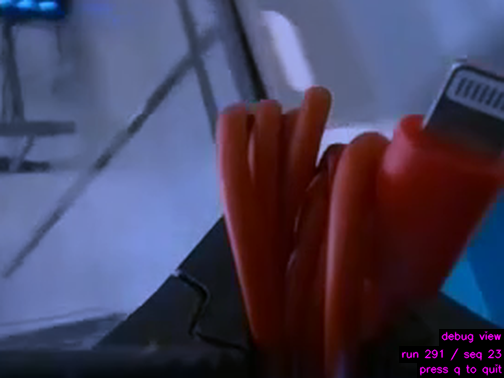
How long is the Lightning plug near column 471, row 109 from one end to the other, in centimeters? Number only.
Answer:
2.9
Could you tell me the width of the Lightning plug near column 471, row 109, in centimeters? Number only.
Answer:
1.3
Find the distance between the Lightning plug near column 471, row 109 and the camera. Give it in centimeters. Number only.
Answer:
7.4
